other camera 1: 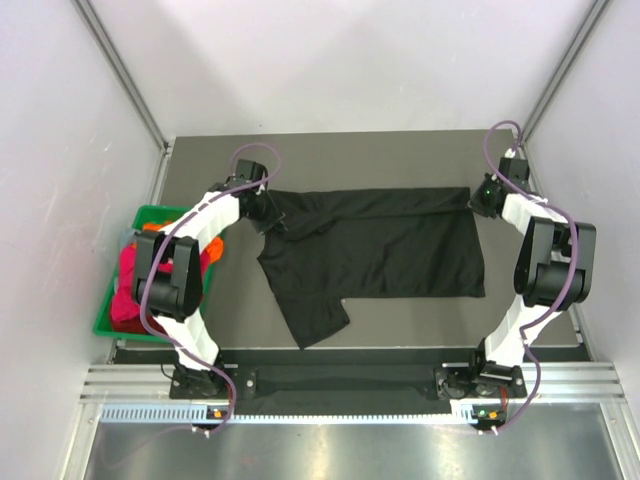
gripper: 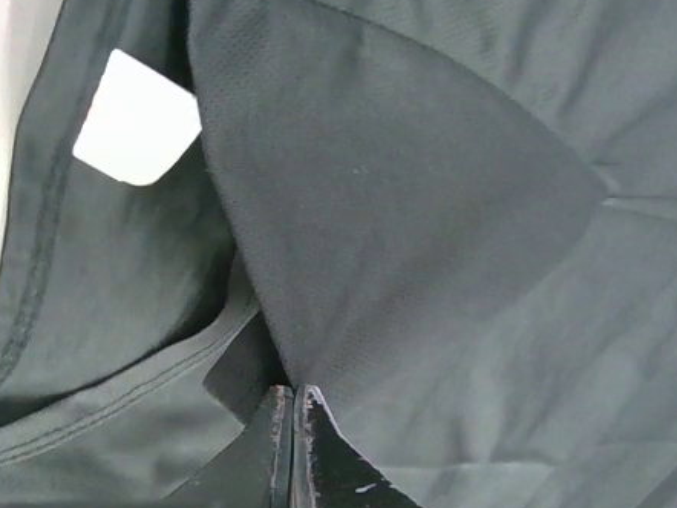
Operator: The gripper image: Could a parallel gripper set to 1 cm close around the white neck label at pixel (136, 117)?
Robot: No
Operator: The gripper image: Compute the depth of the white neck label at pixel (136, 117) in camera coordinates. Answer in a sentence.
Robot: The white neck label at pixel (136, 117) sits about 15.1 cm away.
